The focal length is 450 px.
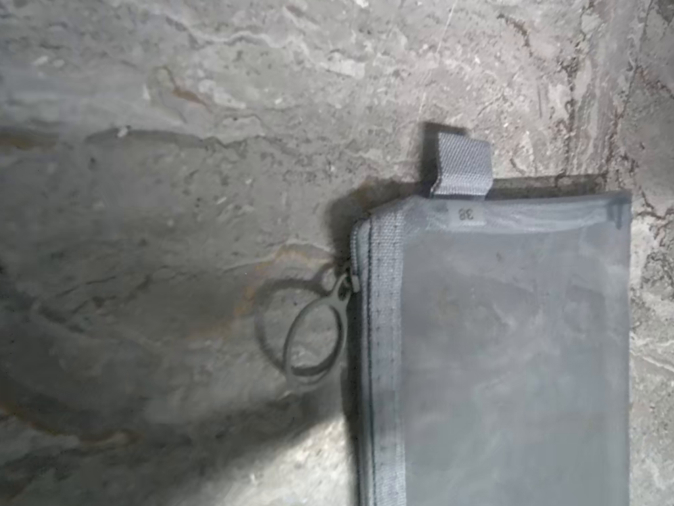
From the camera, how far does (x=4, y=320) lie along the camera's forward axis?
0.338 ft

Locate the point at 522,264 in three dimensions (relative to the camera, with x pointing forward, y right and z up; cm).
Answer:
(15.1, 6.5, -0.3)

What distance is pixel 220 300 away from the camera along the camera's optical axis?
11.8cm

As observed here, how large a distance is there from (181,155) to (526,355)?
0.128 m

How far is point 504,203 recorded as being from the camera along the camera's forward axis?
0.143m

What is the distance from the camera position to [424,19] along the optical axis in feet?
0.399

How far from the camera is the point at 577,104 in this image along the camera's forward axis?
152mm

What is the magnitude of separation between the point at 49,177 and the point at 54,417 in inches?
1.92

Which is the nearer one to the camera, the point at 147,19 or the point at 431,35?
the point at 147,19

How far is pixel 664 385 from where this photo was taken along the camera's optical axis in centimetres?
21.0

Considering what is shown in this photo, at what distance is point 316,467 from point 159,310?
0.062 meters

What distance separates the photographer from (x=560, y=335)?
16.5cm

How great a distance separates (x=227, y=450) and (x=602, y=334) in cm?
14.8

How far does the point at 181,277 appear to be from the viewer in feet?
0.372

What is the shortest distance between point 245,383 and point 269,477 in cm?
2.7

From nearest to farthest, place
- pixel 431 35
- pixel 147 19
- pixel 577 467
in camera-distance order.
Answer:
pixel 147 19
pixel 431 35
pixel 577 467

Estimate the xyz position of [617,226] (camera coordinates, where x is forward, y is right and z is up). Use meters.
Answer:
(0.170, 0.114, 0.010)

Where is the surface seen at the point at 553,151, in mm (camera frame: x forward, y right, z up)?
(151, 78, 34)

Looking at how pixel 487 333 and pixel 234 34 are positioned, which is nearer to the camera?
pixel 234 34

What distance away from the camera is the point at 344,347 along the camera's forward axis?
0.436 feet

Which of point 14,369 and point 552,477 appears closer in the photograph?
point 14,369

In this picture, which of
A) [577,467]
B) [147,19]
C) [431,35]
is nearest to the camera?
[147,19]

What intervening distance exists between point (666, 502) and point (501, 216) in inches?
7.85
